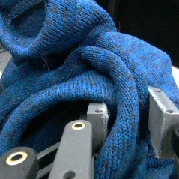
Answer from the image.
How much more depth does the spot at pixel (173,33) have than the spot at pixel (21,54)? About 72.4 centimeters
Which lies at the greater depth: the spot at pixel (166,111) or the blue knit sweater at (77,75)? The blue knit sweater at (77,75)
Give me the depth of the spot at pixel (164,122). About 7.1 centimeters
